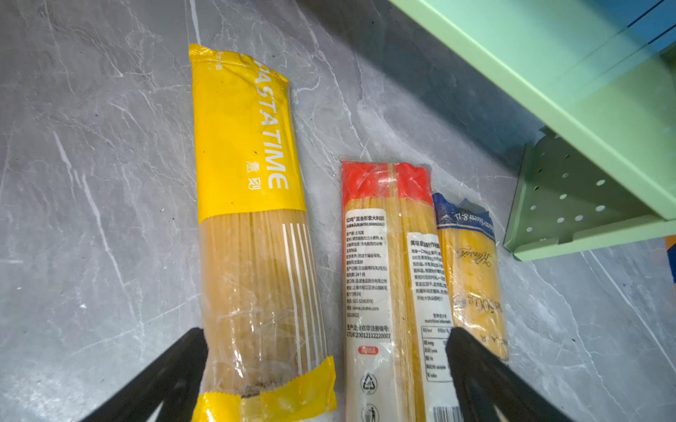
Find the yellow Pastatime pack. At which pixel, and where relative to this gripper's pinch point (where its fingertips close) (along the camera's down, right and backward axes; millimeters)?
(248, 183), offset (-64, -58, -79)

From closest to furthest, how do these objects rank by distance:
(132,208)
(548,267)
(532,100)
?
(532,100) < (132,208) < (548,267)

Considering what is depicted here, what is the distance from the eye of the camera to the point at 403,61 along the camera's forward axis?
32.1 centimetres

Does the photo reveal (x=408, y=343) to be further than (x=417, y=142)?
No

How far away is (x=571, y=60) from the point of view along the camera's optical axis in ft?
0.544

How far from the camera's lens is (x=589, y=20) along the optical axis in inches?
7.94

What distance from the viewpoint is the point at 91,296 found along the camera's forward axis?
0.152m

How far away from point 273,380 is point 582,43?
12.27 inches

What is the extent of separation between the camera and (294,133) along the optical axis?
0.219 meters

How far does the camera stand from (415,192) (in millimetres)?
206

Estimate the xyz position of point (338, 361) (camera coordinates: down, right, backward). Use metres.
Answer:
(0.111, 0.007, -0.178)

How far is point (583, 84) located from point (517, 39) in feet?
0.178

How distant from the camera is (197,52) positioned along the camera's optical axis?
20.6 cm

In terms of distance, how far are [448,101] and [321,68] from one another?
0.175 meters

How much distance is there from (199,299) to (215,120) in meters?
0.125

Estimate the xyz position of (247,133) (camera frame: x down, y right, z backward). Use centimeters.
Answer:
(-5.2, -6.4, -18.7)

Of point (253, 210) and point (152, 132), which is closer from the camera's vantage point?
point (253, 210)

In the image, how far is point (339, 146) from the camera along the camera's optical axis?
245mm

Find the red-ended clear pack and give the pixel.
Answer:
[384, 256]
